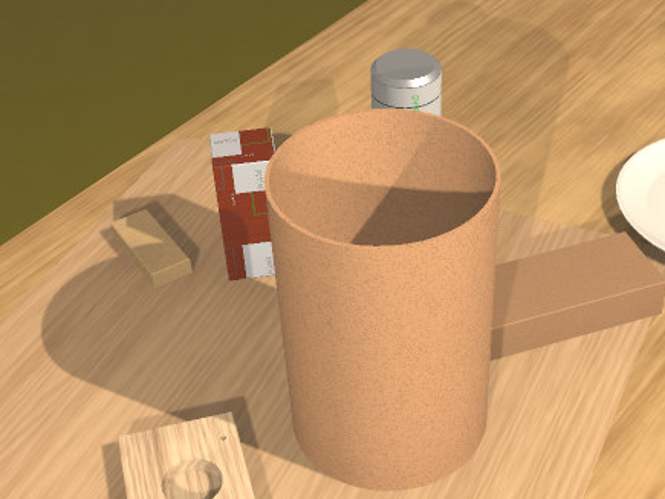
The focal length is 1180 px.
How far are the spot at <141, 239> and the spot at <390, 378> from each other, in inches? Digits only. 12.7
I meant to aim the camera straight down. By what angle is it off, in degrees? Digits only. 50
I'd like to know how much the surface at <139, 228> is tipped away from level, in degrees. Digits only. 0
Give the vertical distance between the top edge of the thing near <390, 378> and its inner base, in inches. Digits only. 7.7
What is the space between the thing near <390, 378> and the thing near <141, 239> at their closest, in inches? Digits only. 5.8
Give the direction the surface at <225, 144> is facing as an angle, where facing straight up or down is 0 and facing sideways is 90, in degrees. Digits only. 0
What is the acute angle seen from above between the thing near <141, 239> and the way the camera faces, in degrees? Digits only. 30
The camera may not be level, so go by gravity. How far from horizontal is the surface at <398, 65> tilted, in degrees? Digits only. 0
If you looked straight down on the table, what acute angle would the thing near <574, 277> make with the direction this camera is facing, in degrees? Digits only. 74
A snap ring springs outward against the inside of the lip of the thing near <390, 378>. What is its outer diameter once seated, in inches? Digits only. 5.0
